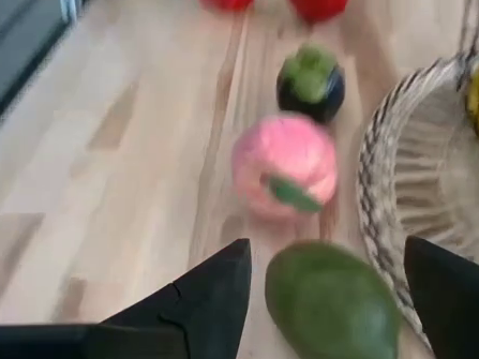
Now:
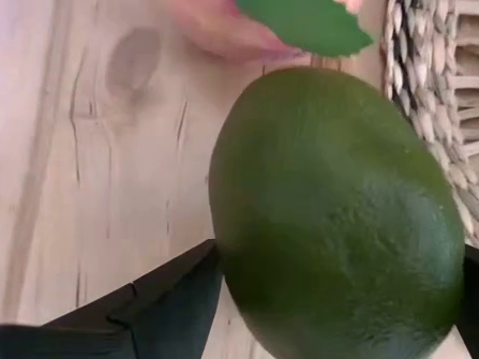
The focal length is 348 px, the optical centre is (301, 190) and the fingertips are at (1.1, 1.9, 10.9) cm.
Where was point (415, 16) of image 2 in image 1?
[370, 188]
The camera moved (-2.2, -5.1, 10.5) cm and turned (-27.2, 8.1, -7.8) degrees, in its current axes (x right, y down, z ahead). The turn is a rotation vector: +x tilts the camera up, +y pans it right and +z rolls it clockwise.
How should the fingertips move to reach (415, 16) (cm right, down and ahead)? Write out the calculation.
Match in image 1: (370, 188)
Lens distortion: small
With the camera's turn undone = (370, 188) rotated by (27.2, -8.1, 7.8) degrees = (336, 18)
Disparity in x = 336 - 415 = -79 px
Pixels from centre = 336 - 301 = 35 px
Depth = (focal length × move right - pixels from centre × move ahead) / disparity = (348 × (-2.2) - 35 × 10.5) / (-79) = (-765.6 - 367.5) / (-79) = -1133.1 / (-79) = 14.3 cm
Right of the camera = (x - centre x) × depth / focal length = (415 - 301) × 14.3 / 348 = 4.7 cm
Down from the camera = (y - centre y) × depth / focal length = (16 - 190) × 14.3 / 348 = -7.2 cm
From the fingertips = (right, down, depth) - fingertips = (4.7, -7.2, 14.3) - (1.1, 1.9, 10.9) = (3.6, -9.1, 3.4) cm
Between the fingers? no
